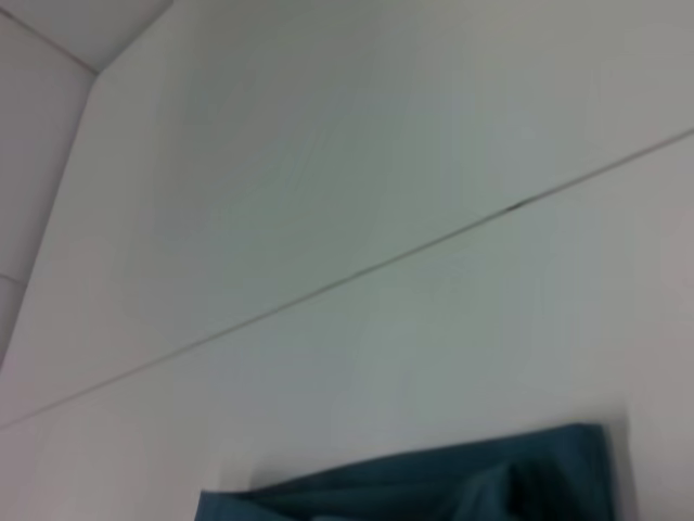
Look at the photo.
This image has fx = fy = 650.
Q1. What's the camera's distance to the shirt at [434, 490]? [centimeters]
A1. roughly 29.7 centimeters

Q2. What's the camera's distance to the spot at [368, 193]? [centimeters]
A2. roughly 45.4 centimeters

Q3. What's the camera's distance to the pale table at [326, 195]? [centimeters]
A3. roughly 49.0 centimeters

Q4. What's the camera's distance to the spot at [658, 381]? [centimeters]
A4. roughly 26.4 centimeters

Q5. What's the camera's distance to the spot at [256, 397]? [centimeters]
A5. roughly 44.5 centimeters

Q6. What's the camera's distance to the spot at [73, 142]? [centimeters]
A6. roughly 104.7 centimeters

